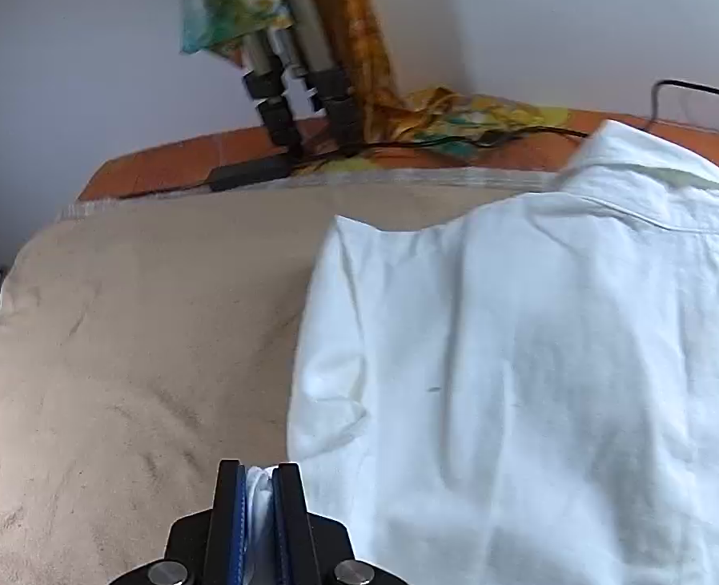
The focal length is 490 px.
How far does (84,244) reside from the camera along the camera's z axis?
0.38 m

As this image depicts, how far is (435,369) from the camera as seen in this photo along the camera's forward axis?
224mm

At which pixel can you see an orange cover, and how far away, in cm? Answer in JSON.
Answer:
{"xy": [168, 167], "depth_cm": 42.3}

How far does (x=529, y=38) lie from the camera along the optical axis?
30.8cm

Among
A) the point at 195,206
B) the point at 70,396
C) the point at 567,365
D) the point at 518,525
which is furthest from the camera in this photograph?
the point at 195,206

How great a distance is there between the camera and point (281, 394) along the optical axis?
244 mm

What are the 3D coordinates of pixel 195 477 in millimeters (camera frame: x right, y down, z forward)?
(-81, 93, 225)

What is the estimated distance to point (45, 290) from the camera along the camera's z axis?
354 mm

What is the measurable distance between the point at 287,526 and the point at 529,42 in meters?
0.35

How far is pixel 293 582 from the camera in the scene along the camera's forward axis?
0.07 m

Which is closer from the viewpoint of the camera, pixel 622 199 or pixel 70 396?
pixel 622 199

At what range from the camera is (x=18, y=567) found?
0.670 feet

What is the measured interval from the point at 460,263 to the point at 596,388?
9.2 cm

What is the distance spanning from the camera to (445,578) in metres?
0.17

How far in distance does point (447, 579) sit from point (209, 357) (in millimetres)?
176

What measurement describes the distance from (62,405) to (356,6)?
0.33 m

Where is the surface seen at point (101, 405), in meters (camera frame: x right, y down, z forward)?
(-0.157, 0.068, 0.266)

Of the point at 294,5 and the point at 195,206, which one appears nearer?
the point at 294,5
